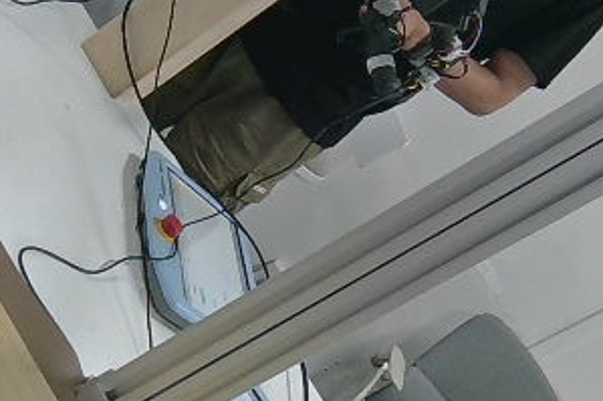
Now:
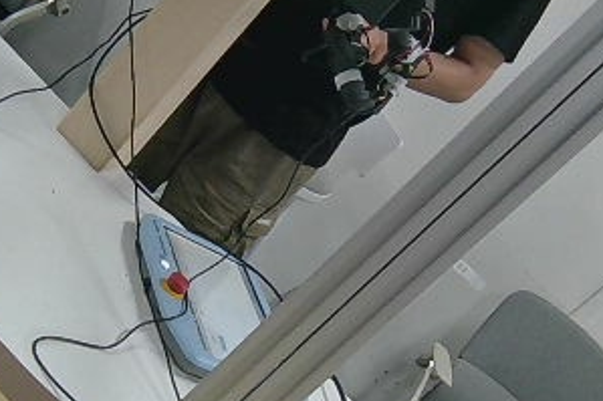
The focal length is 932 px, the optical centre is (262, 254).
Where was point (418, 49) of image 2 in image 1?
[459, 49]
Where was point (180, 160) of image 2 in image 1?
[191, 107]
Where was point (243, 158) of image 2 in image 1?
[254, 120]
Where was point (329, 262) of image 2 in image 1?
[355, 232]
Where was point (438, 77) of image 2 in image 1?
[468, 83]
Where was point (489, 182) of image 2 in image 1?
[535, 187]
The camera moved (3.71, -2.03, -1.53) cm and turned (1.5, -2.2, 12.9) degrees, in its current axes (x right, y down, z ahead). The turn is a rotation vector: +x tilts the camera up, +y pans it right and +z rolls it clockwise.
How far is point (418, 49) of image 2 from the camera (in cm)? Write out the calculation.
Match in image 1: (459, 49)
Lens distortion: small
With the camera's turn undone = (459, 49) rotated by (-1.5, 2.2, -12.9) degrees = (447, 30)
Parallax in x = 447 - 418 = 29 px
Pixels from centre = 447 - 262 = 185 px
Depth = (focal length * move right - pixels from centre * move ahead) / parallax = (932 * 3.71 - 185 * (-1.53)) / 29 = (3457.72 - (-283.05)) / 29 = 3740.77 / 29 = 129.0 cm
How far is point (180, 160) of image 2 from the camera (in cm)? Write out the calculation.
Match in image 1: (191, 107)
Lens distortion: small
With the camera's turn undone = (191, 107) rotated by (-1.5, 2.2, -12.9) degrees = (199, 147)
Parallax in x = 199 - 180 = 19 px
Pixels from centre = 199 - 262 = -63 px
Depth = (focal length * move right - pixels from centre * move ahead) / parallax = (932 * 3.71 - (-63) * (-1.53)) / 19 = (3457.72 - 96.39) / 19 = 3361.33 / 19 = 176.9 cm
